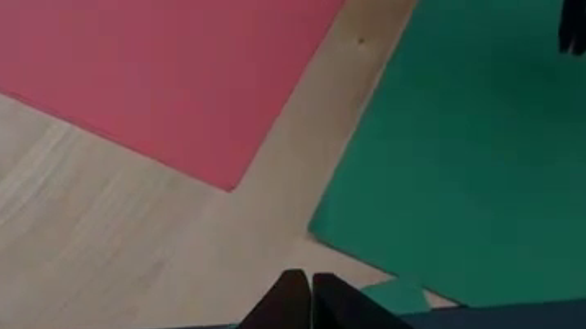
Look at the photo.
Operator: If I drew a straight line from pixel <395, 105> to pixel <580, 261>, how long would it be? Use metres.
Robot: Approximately 0.110 m.
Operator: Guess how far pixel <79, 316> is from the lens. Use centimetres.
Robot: Approximately 20.3 cm.
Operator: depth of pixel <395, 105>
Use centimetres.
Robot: Approximately 27.6 cm.
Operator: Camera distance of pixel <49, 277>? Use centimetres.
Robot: Approximately 21.0 cm.
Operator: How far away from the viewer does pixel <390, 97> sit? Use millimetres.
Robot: Approximately 278 mm.
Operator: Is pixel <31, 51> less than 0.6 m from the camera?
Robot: Yes.
